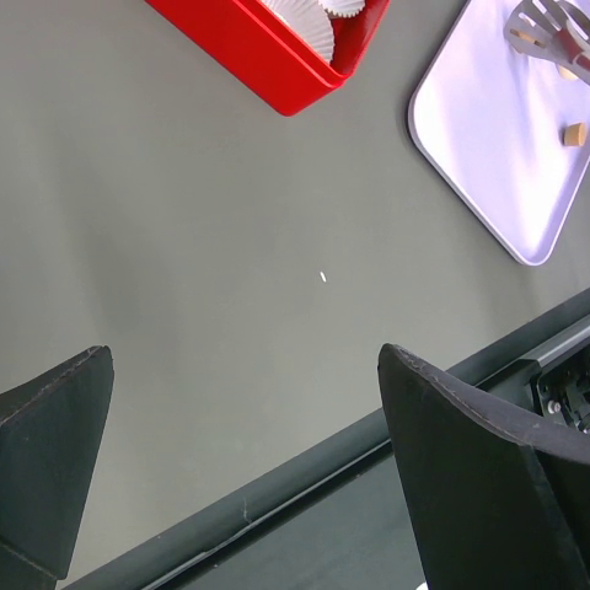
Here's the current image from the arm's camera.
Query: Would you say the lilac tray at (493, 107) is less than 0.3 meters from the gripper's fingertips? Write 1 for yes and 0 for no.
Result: 0
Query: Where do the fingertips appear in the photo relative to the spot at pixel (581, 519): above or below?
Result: above
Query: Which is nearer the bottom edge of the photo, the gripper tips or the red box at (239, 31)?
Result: the gripper tips
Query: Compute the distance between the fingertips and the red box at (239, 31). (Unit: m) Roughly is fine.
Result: 0.23
